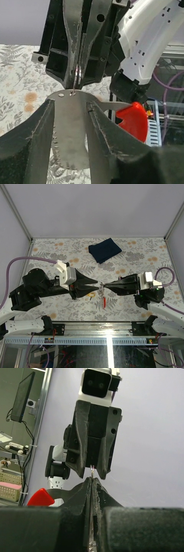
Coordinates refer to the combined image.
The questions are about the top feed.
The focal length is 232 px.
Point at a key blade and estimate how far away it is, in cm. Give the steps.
Position in the image: (71, 138)
Edges: (72, 90), (72, 168)
Apparent span = 168 - 90 = 78 px
True span ~ 5.6 cm
Depth = focal length * true span / apparent span = 232 * 5.6 / 78 = 16.7 cm
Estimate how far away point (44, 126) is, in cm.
10.3
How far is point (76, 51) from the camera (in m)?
0.18
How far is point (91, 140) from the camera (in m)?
0.10
